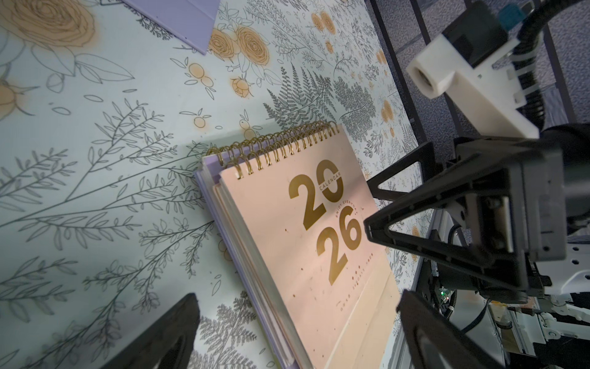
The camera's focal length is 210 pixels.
the peach calendar at (318, 255) camera range ... 15.3 centimetres
the surface at (332, 77) distance from lens ... 32.6 centimetres
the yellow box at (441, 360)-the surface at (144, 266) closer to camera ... Yellow box not found
estimated depth of the surface at (437, 109) ... 58.3 centimetres
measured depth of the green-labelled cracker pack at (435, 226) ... Not in frame
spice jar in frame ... No
